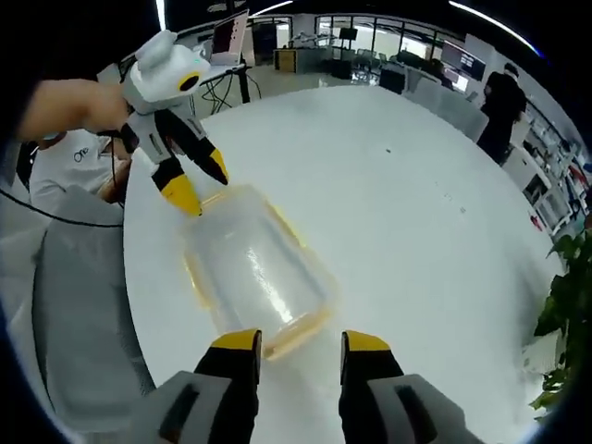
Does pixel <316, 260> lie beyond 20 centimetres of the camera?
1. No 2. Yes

2

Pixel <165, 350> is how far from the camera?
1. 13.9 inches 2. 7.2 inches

2

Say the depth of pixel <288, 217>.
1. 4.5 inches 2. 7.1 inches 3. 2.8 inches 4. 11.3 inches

4

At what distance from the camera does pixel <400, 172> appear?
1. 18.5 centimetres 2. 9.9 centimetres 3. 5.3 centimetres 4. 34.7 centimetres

4

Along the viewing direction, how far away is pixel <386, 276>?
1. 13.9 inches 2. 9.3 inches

2

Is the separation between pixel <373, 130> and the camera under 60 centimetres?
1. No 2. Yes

2

